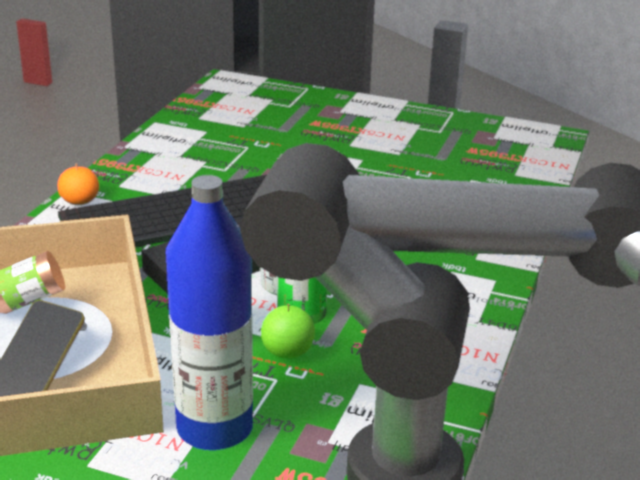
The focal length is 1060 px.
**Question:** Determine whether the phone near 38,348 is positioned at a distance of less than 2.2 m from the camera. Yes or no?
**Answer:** yes

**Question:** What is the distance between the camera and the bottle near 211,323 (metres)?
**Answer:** About 1.08 m.

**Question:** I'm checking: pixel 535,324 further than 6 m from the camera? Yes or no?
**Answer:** no

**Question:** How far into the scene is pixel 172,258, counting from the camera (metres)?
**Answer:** It's about 1.07 m away.

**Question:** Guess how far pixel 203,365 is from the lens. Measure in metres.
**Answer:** I'd estimate 1.11 m.

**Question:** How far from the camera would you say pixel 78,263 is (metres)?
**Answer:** That's 1.48 m.

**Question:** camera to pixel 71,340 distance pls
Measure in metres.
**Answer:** Its depth is about 1.25 m.

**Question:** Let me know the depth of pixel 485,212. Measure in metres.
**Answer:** 1.03 m from the camera.

